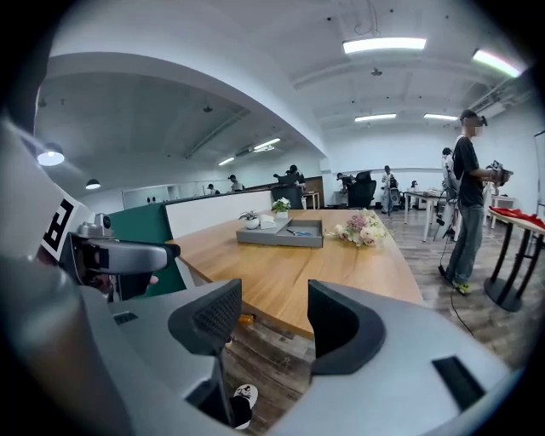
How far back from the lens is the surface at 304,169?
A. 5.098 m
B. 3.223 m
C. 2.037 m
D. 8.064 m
A. 5.098 m
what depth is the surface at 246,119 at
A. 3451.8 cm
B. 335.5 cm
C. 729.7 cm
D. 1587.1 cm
B. 335.5 cm
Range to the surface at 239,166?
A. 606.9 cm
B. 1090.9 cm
A. 606.9 cm
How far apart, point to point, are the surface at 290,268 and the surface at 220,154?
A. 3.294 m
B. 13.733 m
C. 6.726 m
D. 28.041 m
C. 6.726 m
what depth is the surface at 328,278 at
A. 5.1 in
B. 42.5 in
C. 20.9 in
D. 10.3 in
D. 10.3 in
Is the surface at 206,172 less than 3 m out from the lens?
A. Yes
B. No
B. No
